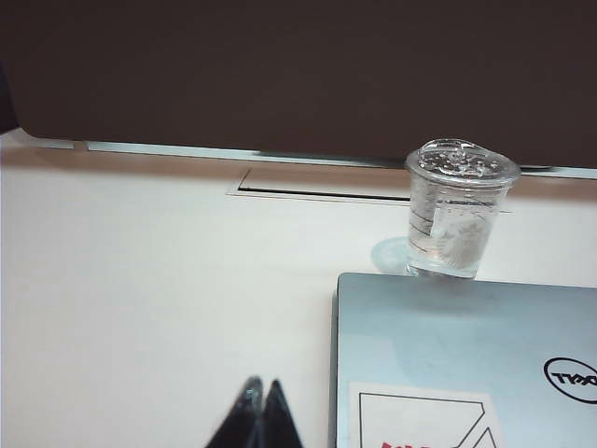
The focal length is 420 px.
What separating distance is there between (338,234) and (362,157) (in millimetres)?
239

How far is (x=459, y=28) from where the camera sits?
59.1cm

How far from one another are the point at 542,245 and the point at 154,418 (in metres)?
0.445

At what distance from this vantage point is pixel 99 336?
0.338 meters

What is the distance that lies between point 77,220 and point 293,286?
11.43 inches

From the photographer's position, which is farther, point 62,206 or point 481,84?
point 481,84

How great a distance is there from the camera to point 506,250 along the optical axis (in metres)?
0.482

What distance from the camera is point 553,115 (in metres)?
0.643

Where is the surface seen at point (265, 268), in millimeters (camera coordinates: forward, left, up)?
(433, 42, -44)

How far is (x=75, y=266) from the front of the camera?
0.426 m

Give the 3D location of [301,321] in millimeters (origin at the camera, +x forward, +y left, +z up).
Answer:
(360, 4, -82)

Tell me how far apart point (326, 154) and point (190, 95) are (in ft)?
0.771

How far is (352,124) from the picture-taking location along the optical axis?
2.205 feet

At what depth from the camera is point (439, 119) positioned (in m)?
0.658

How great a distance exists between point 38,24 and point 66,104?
0.119 meters

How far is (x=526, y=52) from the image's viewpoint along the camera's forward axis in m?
0.602

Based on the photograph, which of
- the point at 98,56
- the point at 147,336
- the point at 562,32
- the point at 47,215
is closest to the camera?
the point at 147,336

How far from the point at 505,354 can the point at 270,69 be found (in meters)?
0.504

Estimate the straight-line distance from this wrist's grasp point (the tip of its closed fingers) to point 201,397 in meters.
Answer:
0.218

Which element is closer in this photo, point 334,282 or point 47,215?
point 334,282

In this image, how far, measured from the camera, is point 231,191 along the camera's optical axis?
1.996 ft

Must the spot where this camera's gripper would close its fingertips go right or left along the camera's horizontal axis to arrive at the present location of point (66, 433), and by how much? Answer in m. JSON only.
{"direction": "left", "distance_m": 0.138}

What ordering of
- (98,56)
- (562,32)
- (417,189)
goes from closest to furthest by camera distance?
(417,189) → (562,32) → (98,56)

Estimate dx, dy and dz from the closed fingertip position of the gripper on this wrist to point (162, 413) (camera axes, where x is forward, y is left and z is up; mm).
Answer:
(181, 84, -85)

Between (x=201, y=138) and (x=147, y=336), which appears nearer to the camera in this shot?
(x=147, y=336)

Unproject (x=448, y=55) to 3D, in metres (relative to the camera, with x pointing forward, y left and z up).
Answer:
(0.611, -0.203, 0.243)

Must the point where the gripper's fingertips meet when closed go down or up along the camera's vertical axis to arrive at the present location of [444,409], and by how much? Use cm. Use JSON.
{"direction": "down", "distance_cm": 7.6}
